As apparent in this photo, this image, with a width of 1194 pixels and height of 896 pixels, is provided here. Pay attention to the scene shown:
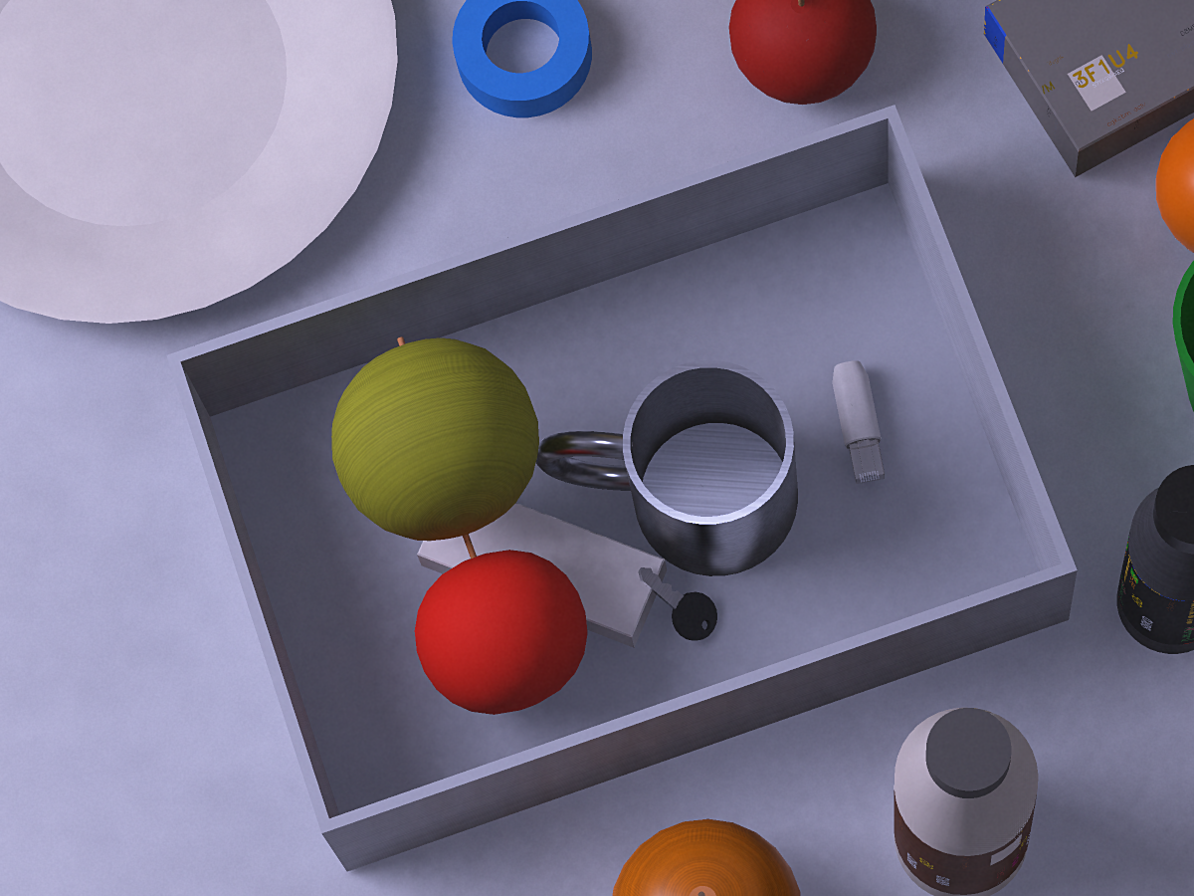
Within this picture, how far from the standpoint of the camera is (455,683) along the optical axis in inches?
61.03

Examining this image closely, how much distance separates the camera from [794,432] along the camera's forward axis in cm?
162.9

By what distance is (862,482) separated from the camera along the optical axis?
5.303ft

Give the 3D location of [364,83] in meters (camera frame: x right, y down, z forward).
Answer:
(-0.095, -0.150, 1.669)

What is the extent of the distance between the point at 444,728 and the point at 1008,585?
0.769 feet

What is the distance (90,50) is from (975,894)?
509 mm

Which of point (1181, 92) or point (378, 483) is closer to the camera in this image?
point (378, 483)

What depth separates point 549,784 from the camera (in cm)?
156.8

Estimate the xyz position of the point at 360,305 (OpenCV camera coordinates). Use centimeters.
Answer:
(-9.2, -5.6, 158.6)

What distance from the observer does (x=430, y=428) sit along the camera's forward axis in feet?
4.986

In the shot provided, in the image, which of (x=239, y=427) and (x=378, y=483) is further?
(x=239, y=427)

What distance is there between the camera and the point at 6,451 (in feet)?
5.420

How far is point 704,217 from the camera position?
1623 mm

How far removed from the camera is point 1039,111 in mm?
1653

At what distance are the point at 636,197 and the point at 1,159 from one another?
28.1 centimetres

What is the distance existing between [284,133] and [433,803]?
1.007 ft
